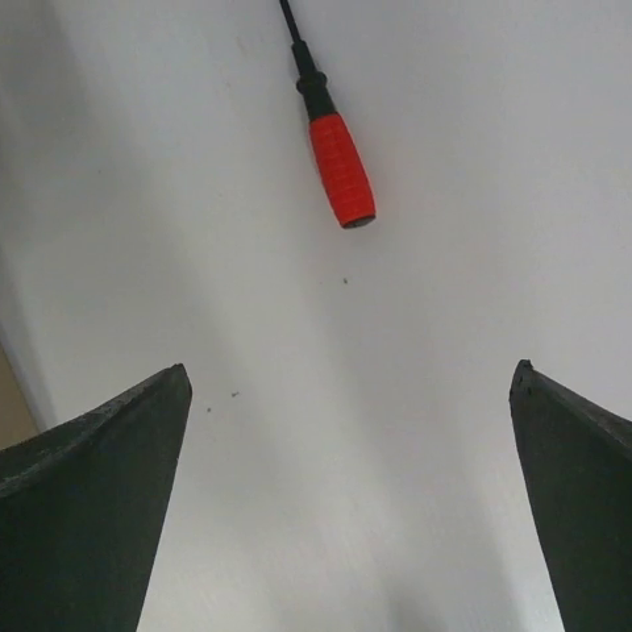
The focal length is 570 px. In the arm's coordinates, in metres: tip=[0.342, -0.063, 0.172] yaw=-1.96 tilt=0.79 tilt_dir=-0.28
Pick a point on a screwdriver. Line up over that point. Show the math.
Screwdriver: pixel (344, 177)
Going straight down, the gripper lands at: (383, 314)
Error right in the image ~ -0.019 m
Error up in the image ~ 0.071 m
Image right, in the arm's axes = (cos(yaw), sin(yaw)) = (cos(-1.96), sin(-1.96)) = (-0.379, -0.925)
Image up, in the arm's axes = (-sin(yaw), cos(yaw)) = (0.925, -0.379)
Move = error right * image right + error up * image up = -0.019 * (-0.379, -0.925) + 0.071 * (0.925, -0.379) = (0.073, -0.009) m
Goal = tip + move = (0.342, -0.063) + (0.073, -0.009) = (0.415, -0.072) m
Length of the move = sqrt(0.073**2 + (-0.009)**2) = 0.074 m
Lined up to begin with (within 0.02 m)? 0.074 >= 0.02, so no
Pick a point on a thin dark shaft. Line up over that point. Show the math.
Thin dark shaft: pixel (294, 26)
Going straight down, the gripper lands at: (383, 314)
Error right in the image ~ -0.048 m
Error up in the image ~ 0.150 m
Image right, in the arm's axes = (cos(yaw), sin(yaw)) = (cos(-1.96), sin(-1.96)) = (-0.379, -0.925)
Image up, in the arm's axes = (-sin(yaw), cos(yaw)) = (0.925, -0.379)
Move = error right * image right + error up * image up = -0.048 * (-0.379, -0.925) + 0.150 * (0.925, -0.379) = (0.157, -0.012) m
Goal = tip + move = (0.342, -0.063) + (0.157, -0.012) = (0.499, -0.075) m
Length of the move = sqrt(0.157**2 + (-0.012)**2) = 0.157 m
Lined up to begin with (within 0.02 m)? 0.157 >= 0.02, so no
